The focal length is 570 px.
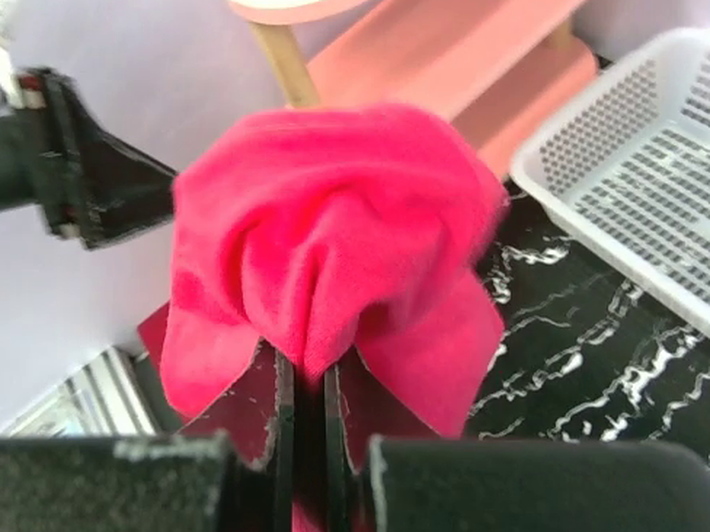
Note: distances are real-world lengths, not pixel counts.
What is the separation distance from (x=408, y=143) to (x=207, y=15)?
1.601 feet

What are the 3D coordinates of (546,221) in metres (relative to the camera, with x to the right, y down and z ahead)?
(0.219, -0.051, 0.668)

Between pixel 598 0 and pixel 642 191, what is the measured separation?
243 mm

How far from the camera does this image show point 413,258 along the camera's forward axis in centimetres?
11.6

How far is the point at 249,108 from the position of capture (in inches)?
25.03

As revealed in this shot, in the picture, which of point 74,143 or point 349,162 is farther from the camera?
point 74,143

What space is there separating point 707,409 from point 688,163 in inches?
10.90

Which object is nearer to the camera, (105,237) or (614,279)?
(105,237)

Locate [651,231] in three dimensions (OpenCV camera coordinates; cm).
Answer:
(31.6, -3.7, 62.7)

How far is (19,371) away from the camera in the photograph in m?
0.675

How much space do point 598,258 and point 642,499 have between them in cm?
64.8

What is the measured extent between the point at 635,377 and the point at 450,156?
1.701 feet

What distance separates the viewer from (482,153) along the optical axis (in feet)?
2.306

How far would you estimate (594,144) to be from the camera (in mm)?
651

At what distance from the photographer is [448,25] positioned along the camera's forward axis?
0.586 meters

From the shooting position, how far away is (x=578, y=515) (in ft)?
0.104

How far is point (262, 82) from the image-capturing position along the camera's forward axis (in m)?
0.624

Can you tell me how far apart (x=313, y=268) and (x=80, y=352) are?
2.337 feet

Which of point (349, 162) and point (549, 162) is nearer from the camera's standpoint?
point (349, 162)

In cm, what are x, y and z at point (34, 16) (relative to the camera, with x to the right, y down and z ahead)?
(-26.4, -20.6, 44.7)

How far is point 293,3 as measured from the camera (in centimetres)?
39.2

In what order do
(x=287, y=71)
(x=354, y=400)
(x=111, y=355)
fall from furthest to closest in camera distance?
(x=111, y=355), (x=287, y=71), (x=354, y=400)

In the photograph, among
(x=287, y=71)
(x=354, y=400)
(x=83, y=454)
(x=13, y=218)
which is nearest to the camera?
(x=83, y=454)
